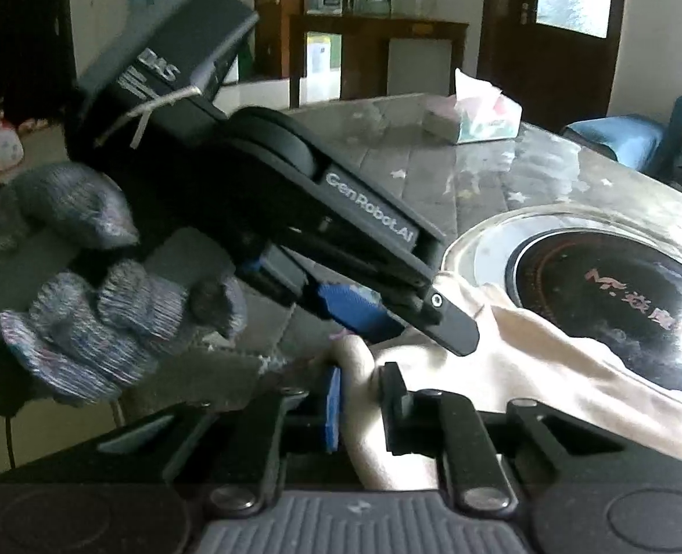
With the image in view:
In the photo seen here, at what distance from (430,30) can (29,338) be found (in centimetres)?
258.0

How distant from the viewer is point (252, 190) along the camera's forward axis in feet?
0.455

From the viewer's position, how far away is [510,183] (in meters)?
0.464

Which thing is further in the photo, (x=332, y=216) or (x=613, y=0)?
(x=613, y=0)

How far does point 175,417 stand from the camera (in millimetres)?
83

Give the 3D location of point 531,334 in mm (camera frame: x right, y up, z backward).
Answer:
(110, -34, -231)

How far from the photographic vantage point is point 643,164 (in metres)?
1.247

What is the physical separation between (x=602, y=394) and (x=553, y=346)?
4.1 cm

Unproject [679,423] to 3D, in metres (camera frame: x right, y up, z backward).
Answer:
(0.183, -0.082, -0.172)

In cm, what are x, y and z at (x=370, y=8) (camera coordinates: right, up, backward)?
(18.8, 187.8, -260.0)

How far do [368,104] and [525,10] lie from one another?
6.860 ft

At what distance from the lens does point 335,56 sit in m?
3.894

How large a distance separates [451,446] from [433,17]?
2856 millimetres

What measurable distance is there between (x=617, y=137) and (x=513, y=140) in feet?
2.799

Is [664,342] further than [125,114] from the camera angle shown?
Yes

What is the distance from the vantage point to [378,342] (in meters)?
0.237

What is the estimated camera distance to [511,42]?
2.122 metres

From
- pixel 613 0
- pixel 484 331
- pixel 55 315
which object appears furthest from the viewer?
pixel 613 0

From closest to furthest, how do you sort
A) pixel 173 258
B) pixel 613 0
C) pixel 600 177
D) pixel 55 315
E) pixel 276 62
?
pixel 55 315 → pixel 173 258 → pixel 600 177 → pixel 613 0 → pixel 276 62

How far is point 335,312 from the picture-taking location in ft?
0.754

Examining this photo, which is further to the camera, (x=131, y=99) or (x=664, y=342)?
(x=664, y=342)

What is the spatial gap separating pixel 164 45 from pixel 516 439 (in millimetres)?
164

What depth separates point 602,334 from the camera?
265 millimetres
